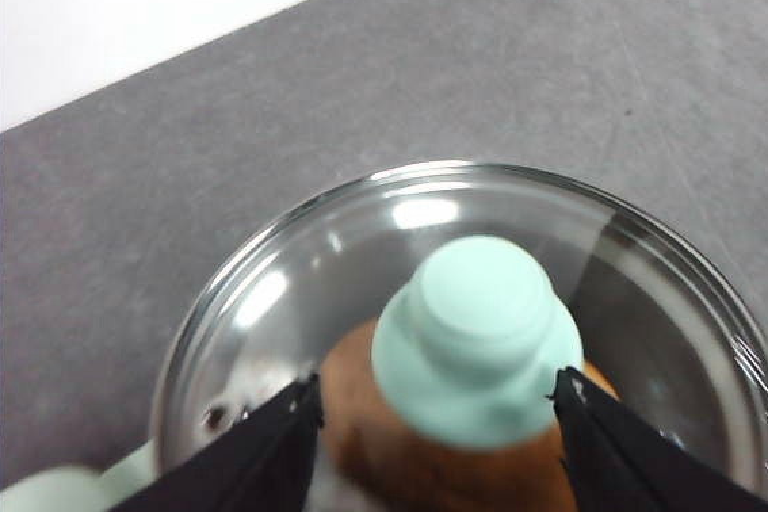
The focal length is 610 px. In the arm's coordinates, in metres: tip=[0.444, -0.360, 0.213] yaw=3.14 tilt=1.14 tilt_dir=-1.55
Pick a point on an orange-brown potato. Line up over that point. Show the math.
Orange-brown potato: pixel (450, 477)
Where the gripper would land: (447, 424)
Gap right in the image ≈ -0.001 m
Gap up in the image ≈ -0.003 m
Image right, in the arm's axes = (cos(yaw), sin(yaw)) = (cos(3.14), sin(3.14)) = (-1.000, 0.002)
Image up, in the arm's axes = (-sin(yaw), cos(yaw)) = (-0.002, -1.000)
Move = gap right · image right + gap up · image up = -0.001 · (-1.000, 0.002) + (-0.003) · (-0.002, -1.000) = (0.001, 0.003) m
Target = tip + move = (0.444, -0.360) + (0.001, 0.003) = (0.445, -0.357) m
Length of the move = √(0.001² + 0.003²) = 0.003 m
Already lined up (within 0.02 m)? 0.003 < 0.02, so yes
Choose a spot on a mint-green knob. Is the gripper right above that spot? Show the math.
Mint-green knob: pixel (470, 337)
Where the gripper would land: (447, 424)
Gap right in the image ≈ 0.005 m
Gap up in the image ≈ 0.008 m
Image right, in the arm's axes = (cos(yaw), sin(yaw)) = (cos(3.14), sin(3.14)) = (-1.000, 0.002)
Image up, in the arm's axes = (-sin(yaw), cos(yaw)) = (-0.002, -1.000)
Move = gap right · image right + gap up · image up = 0.005 · (-1.000, 0.002) + 0.008 · (-0.002, -1.000) = (-0.005, -0.008) m
Target = tip + move = (0.444, -0.360) + (-0.005, -0.008) = (0.439, -0.368) m
Length of the move = √((-0.005)² + (-0.008)²) = 0.009 m
Lined up (within 0.02 m)? 0.009 < 0.02, so yes
